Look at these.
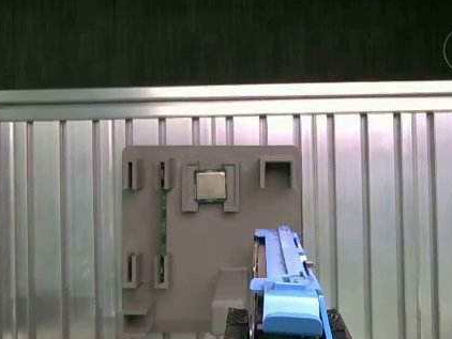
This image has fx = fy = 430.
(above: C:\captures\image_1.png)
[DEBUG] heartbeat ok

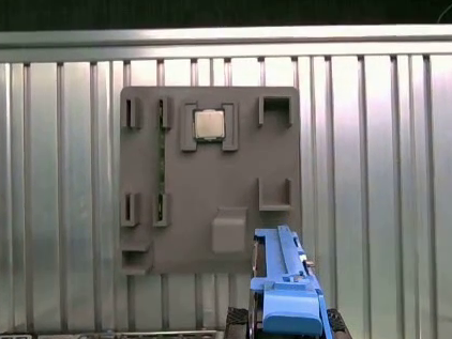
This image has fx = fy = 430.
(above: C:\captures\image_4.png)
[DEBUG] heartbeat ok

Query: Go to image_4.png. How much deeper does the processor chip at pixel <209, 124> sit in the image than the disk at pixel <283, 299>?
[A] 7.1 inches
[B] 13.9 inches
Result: [B]
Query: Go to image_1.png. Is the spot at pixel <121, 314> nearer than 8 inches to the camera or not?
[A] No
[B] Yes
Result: [A]
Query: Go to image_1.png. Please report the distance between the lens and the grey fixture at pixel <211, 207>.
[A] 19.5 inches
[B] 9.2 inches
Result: [A]
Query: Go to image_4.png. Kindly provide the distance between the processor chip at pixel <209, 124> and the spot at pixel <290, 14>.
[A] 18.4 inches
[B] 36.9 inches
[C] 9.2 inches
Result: [B]
